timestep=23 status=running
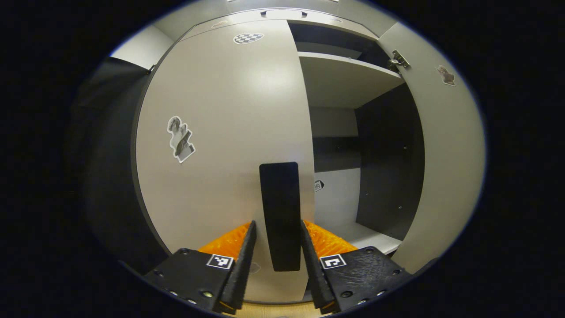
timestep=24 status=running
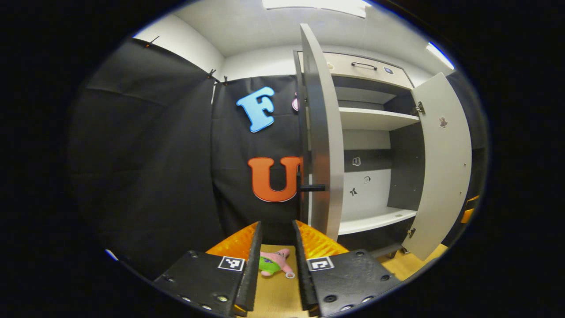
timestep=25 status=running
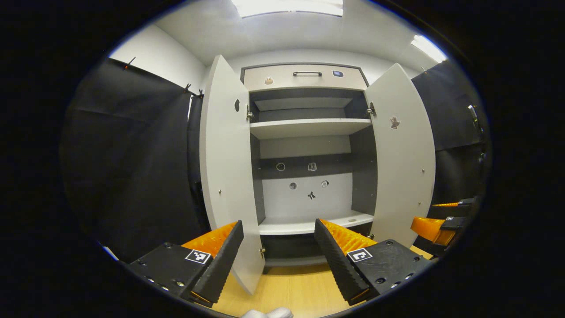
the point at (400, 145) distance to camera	11 inches
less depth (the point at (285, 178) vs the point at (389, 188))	the point at (389, 188)
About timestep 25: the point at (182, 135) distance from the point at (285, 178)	30 inches
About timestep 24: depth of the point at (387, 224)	14 inches
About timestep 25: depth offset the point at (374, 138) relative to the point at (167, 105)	-8 inches
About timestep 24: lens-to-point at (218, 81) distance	33 inches
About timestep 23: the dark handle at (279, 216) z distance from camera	5 inches
